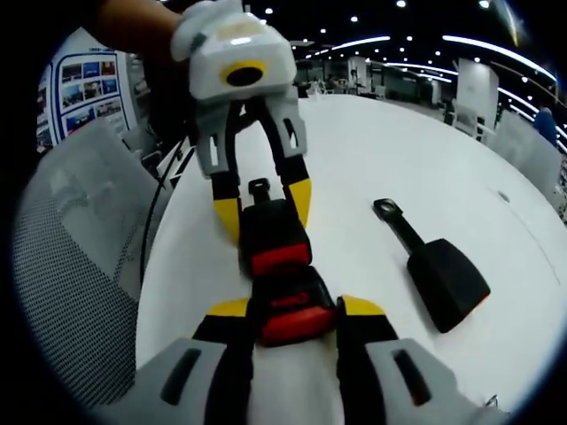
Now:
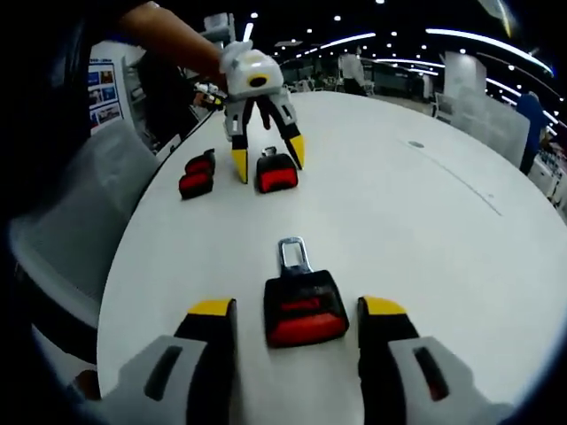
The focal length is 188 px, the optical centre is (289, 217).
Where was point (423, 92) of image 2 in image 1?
[432, 98]
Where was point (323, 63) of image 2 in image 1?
[333, 65]
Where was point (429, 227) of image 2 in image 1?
out of view
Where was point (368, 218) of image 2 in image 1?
out of view
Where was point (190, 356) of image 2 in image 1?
on the gripper
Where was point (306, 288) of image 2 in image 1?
on the gripper
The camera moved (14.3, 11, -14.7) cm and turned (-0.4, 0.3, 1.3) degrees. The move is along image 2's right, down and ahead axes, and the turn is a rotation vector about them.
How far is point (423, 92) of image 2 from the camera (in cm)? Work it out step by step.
Match in image 1: (432, 98)
Lens distortion: too large to triangulate
Depth by eye ~ 350.0 cm
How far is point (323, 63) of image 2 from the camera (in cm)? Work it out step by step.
Match in image 1: (333, 65)
Lens distortion: too large to triangulate
Depth by eye ~ 428.8 cm
